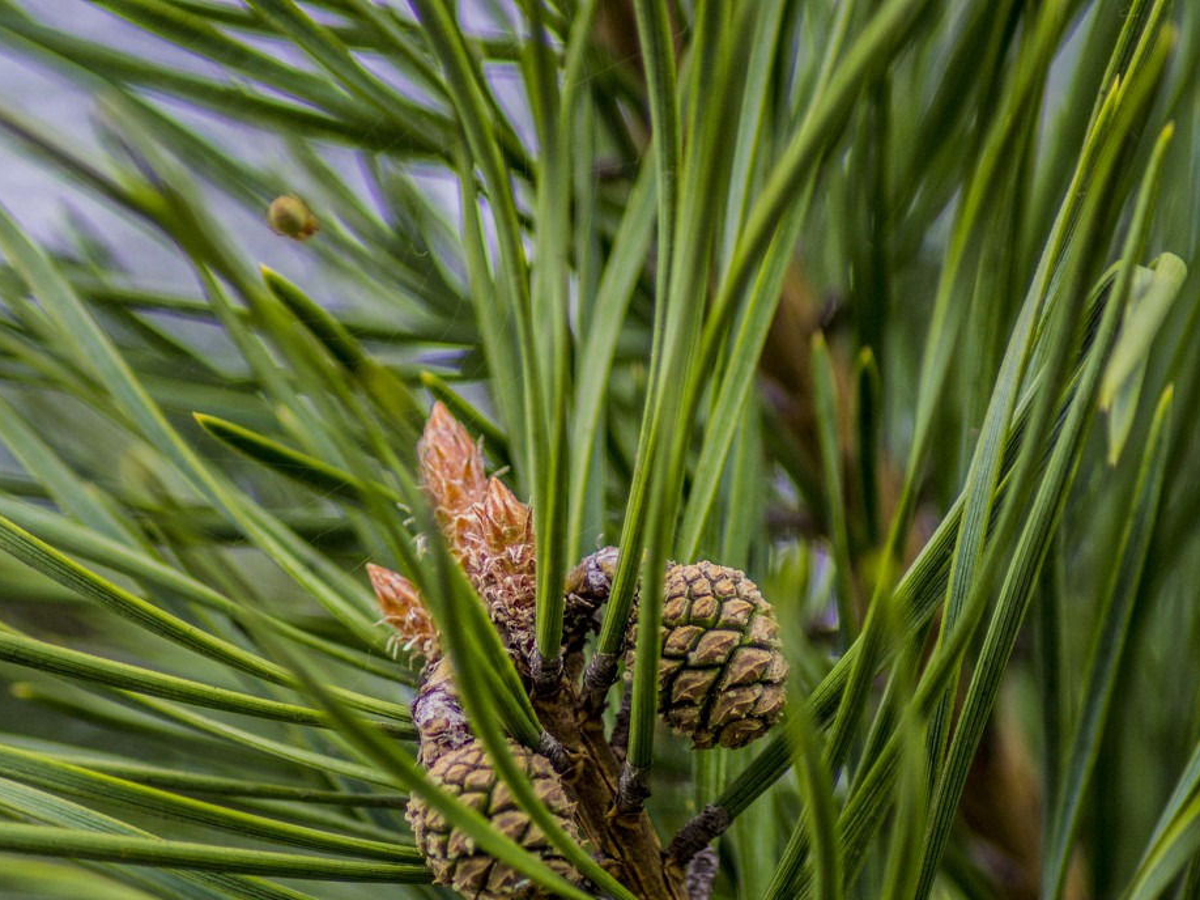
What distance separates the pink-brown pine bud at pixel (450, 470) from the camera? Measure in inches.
3.0 inches.

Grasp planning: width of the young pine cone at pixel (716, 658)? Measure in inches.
0.3 inches.

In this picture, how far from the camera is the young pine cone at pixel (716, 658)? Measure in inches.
2.8 inches.

